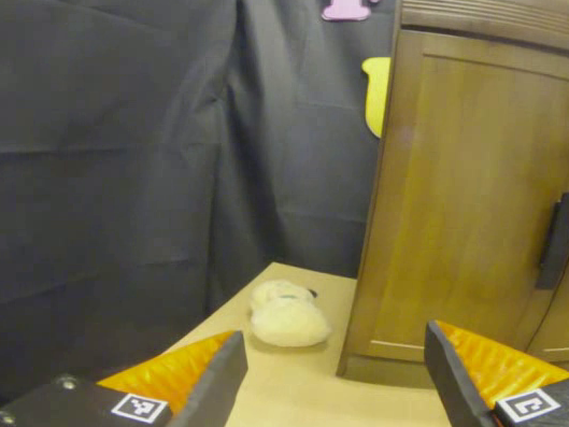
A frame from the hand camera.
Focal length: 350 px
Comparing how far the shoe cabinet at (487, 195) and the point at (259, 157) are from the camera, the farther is the point at (259, 157).
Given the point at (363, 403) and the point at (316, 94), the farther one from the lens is the point at (316, 94).
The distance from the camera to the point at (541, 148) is 38 centimeters.
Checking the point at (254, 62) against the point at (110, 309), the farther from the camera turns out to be the point at (254, 62).
